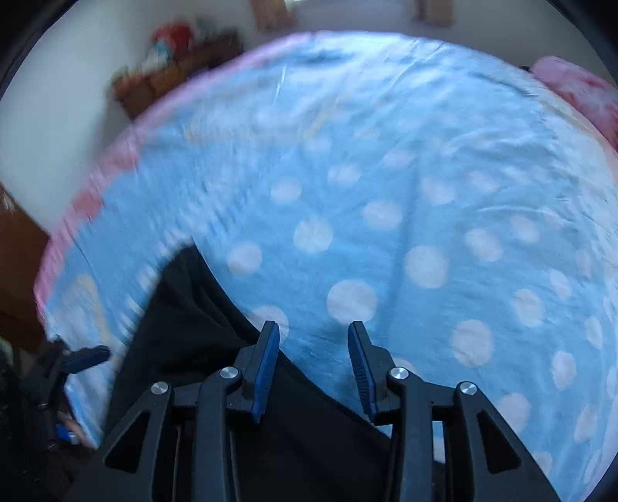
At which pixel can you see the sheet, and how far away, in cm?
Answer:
386,193, 18.9 centimetres
